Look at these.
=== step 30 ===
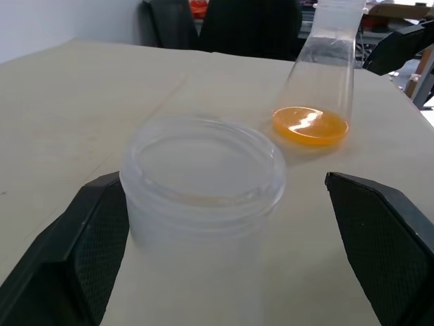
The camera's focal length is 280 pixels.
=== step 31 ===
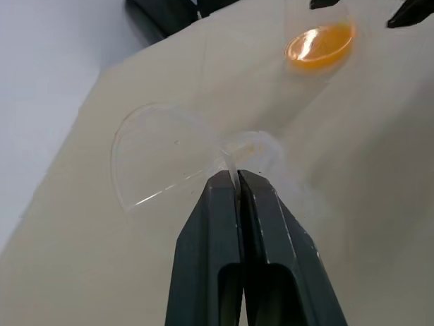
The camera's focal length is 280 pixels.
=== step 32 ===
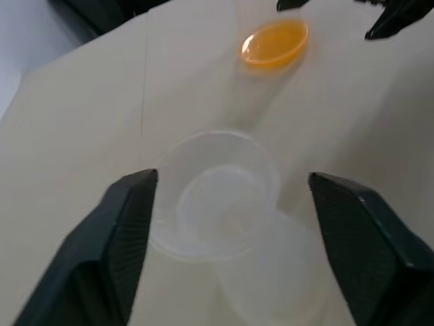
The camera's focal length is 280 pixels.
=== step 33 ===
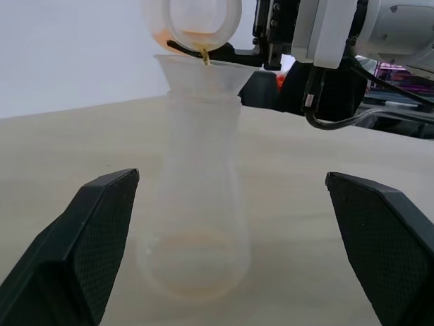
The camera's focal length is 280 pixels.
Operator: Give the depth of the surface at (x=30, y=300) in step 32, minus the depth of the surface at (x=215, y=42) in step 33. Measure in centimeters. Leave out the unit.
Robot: -14.8
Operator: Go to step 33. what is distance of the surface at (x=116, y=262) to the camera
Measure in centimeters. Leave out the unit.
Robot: 7.8
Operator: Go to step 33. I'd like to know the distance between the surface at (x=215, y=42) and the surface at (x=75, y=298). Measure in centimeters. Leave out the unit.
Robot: 18.7
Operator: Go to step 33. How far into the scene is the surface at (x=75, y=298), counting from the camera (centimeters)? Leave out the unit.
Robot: 6.1
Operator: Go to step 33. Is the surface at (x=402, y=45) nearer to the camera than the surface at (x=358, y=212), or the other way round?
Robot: surface at (x=358, y=212)
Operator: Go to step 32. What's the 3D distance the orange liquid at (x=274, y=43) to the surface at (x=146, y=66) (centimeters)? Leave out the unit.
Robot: 23.7
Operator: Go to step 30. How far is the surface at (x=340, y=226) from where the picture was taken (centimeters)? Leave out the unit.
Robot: 9.2
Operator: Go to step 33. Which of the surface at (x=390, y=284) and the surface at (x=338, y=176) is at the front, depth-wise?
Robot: surface at (x=390, y=284)
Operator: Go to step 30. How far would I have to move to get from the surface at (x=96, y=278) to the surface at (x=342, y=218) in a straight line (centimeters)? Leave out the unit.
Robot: 7.5
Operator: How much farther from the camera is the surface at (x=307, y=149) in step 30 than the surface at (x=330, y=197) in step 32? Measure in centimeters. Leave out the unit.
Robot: 22.6
